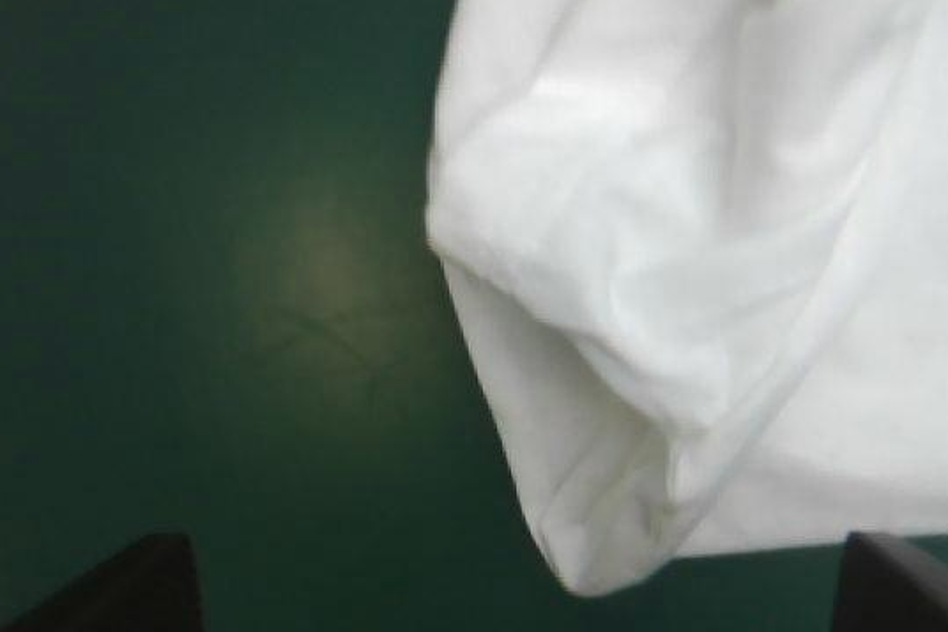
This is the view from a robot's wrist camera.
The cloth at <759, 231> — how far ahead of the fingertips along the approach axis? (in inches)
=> about 2.7 inches
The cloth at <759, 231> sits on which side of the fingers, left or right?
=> right
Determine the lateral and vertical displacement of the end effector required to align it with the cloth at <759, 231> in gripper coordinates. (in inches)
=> right by 1.9 inches and up by 1.4 inches
